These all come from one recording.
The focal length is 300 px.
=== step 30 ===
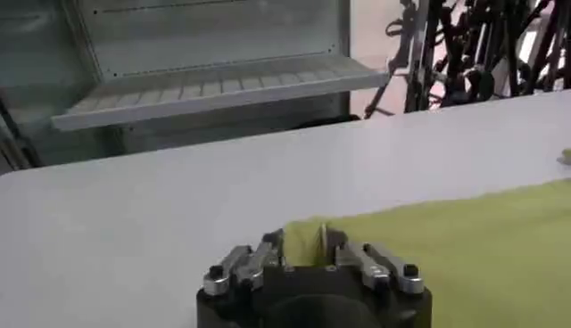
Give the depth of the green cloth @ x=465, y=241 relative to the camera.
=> Roughly 21.2 centimeters.
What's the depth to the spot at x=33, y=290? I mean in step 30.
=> Depth: 20.2 centimeters.
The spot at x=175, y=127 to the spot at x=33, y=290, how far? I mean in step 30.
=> Somewhere around 98.0 centimeters.
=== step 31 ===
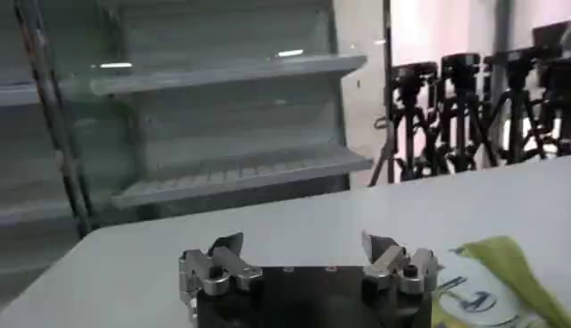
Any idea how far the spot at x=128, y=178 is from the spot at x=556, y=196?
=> Estimated: 122.8 centimeters.
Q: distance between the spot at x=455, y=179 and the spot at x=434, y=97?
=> Looks like 56.6 centimeters.
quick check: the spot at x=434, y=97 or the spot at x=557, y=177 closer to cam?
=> The spot at x=557, y=177 is nearer.
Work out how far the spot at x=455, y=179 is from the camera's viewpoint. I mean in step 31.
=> Approximately 60.4 centimeters.
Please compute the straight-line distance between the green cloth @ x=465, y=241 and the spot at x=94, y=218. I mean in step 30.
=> Looks like 30.9 centimeters.
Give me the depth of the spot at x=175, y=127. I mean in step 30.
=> The spot at x=175, y=127 sits about 111.9 centimeters away.
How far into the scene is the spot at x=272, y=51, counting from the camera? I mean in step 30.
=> The depth is 110.2 centimeters.
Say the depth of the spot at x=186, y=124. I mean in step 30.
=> It's roughly 112.3 centimeters from the lens.
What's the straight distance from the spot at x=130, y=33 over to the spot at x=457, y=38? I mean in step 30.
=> Around 104.4 centimeters, point to point.
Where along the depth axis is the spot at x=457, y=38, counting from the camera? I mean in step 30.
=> Roughly 88.8 centimeters.
